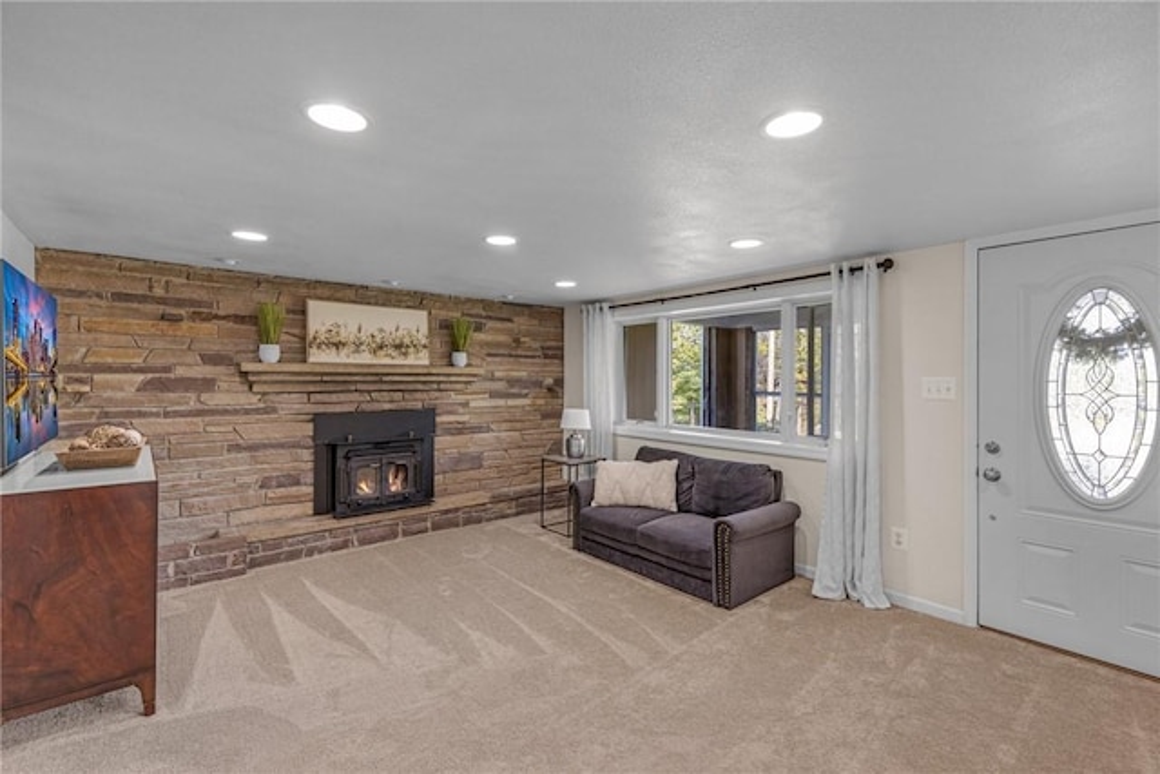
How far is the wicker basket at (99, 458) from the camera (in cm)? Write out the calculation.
Endpoints: (57, 460), (139, 458)
Physical size ~ 36.3 cm
Size in pixels = sqrt((139 - 57)**2 + (460 - 458)**2) = 82 px
Focal length ~ 580 px
Depth = focal length * physical size / size in pixels = 580 * 36.3 / 82 = 256.8 cm
